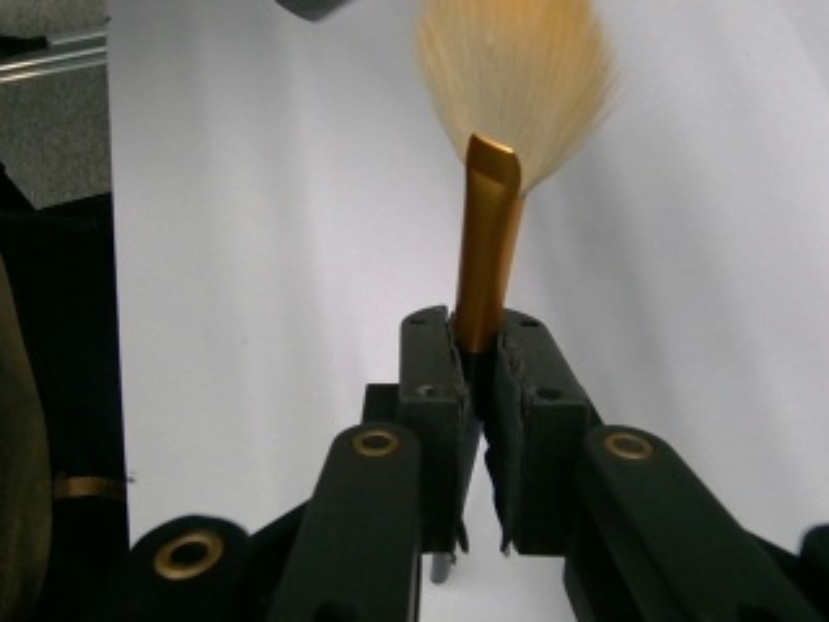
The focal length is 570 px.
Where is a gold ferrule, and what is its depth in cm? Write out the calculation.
Pixel: (493, 200)
Opposite edges: (482, 349), (498, 143)
Size in pixels = sqrt((498 - 482)**2 + (349 - 143)**2) = 207 px
Real size ~ 3.3 cm
Depth = focal length * real size / size in pixels = 570 * 3.3 / 207 = 9.1 cm
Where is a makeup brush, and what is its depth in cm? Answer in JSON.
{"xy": [514, 53], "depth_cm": 8.0}
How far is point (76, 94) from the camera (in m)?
1.023
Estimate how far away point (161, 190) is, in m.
0.224
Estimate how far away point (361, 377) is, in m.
0.194
